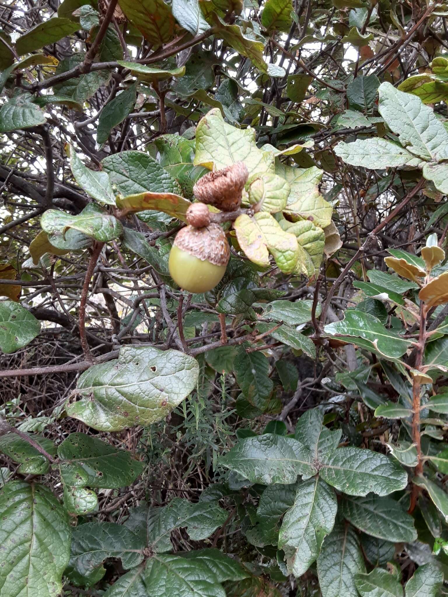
**please estimate depth for the acorn cap seen at (204, 243)
Answer in m. Return JSON.**
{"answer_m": 0.155}

**Could you estimate how far the leaf with insect holes seen at (134, 389) is from the camera, in m? Return JSON.**
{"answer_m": 0.198}

**ok so the point at (411, 501) and the yellowing oak leaf seen at (155, 203), which one is further away from the camera in this shot
Return JSON.**
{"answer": "point at (411, 501)"}

**How far is the small immature acorn seen at (199, 258) from where the picture was taken, in m? Return JSON.**
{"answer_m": 0.156}

